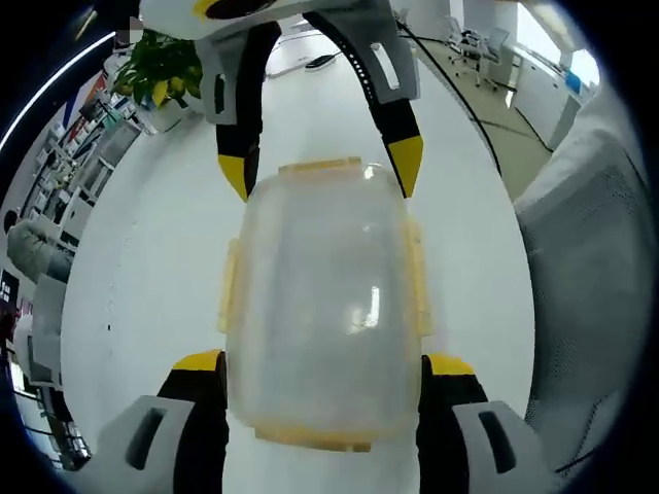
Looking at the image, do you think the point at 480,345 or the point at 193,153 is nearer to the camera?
the point at 480,345

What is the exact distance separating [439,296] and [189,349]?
25.5 cm

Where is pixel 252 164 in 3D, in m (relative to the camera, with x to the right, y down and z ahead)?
(-0.052, -0.064, 0.139)

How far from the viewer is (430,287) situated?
0.556 feet

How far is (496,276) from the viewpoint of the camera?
15.7cm

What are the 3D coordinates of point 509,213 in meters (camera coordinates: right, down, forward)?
(0.203, -0.045, 0.176)

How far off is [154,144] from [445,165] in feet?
2.606

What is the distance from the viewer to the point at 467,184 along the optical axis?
0.656 feet

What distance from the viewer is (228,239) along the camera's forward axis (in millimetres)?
232

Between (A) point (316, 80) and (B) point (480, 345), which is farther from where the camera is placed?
(A) point (316, 80)

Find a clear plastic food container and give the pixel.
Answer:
(324, 298)

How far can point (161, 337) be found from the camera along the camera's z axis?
20.0cm

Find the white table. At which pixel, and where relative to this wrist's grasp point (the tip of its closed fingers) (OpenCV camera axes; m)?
(144, 269), offset (-0.282, -0.027, 0.127)

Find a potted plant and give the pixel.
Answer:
(154, 67)

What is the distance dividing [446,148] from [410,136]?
0.575 ft

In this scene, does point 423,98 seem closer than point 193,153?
Yes

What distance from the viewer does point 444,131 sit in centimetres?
23.9

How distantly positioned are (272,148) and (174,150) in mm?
324

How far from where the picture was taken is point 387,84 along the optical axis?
0.084 metres

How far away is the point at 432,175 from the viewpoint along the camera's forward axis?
0.699ft
